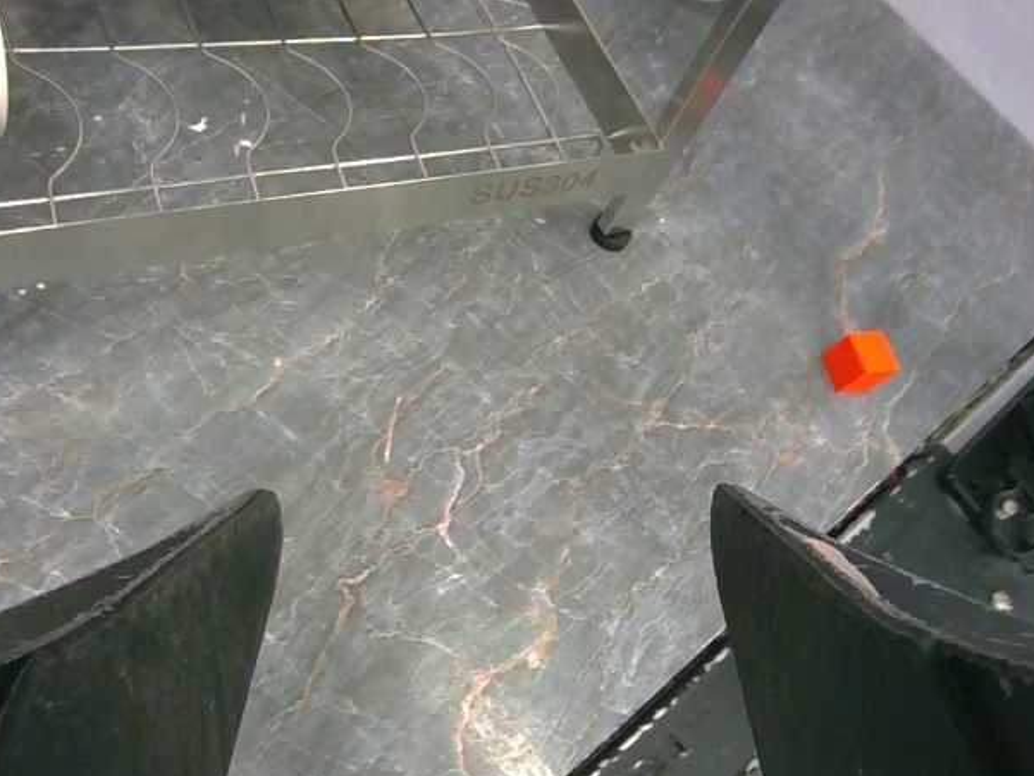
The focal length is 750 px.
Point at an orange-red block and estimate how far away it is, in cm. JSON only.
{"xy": [862, 363], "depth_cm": 40.3}
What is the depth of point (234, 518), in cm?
12.5
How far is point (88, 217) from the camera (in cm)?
33.6
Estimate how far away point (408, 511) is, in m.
0.32
